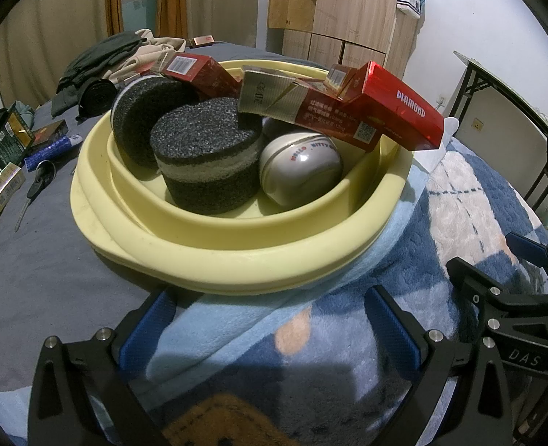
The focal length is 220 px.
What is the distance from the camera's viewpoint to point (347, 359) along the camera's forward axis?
87 mm

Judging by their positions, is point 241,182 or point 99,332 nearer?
point 99,332

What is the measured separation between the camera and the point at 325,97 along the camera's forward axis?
8.8 centimetres

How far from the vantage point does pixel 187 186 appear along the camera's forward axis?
104 millimetres

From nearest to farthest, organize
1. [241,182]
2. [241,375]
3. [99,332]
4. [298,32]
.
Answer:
[99,332] < [241,375] < [241,182] < [298,32]

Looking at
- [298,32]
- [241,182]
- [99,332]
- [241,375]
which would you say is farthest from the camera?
[298,32]

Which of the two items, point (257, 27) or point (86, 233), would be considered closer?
point (86, 233)

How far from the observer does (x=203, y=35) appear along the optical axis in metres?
1.320

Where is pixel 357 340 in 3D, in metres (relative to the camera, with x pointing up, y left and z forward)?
(-0.055, -0.039, 0.091)

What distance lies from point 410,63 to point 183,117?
219.7 cm

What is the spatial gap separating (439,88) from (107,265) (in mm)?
2222

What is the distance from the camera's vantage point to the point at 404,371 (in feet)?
0.206

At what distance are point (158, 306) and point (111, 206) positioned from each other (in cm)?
4.8

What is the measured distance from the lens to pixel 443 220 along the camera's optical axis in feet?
0.469

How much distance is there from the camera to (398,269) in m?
0.116

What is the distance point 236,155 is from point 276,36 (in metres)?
2.424

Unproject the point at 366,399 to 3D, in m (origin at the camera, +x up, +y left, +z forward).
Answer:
(-0.081, -0.044, 0.074)

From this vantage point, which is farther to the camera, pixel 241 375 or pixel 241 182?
pixel 241 182

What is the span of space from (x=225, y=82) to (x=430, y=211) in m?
0.172

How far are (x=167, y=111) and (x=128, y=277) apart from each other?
0.099 m

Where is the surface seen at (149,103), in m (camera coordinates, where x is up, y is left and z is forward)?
(0.071, 0.074, 0.106)

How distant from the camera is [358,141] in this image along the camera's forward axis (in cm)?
10.6

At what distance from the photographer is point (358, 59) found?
4.398 ft
